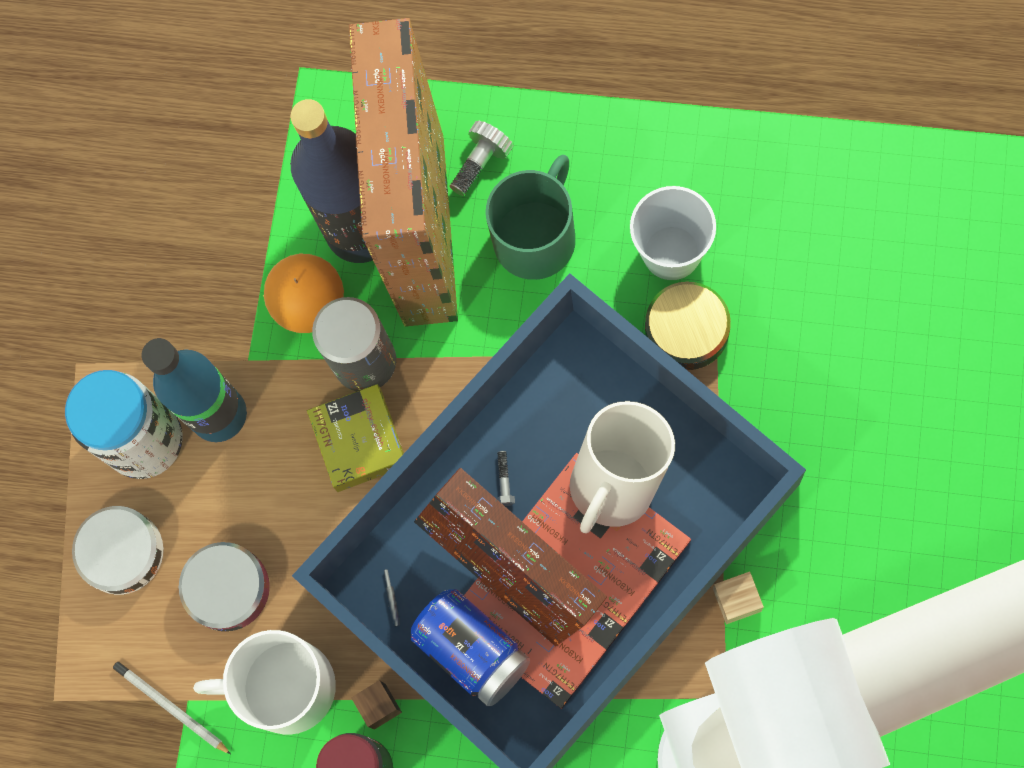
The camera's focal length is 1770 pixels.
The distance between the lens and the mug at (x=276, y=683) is 1.7 m.
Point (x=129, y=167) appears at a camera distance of 2.8 m.
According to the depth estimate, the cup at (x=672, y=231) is 1.8 m from the camera.
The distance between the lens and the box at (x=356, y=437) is 1.8 m.
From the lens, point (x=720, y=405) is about 1.7 m away.
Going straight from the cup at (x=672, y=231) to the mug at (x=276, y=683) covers 0.6 m.
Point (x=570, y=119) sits 1.9 m from the camera.
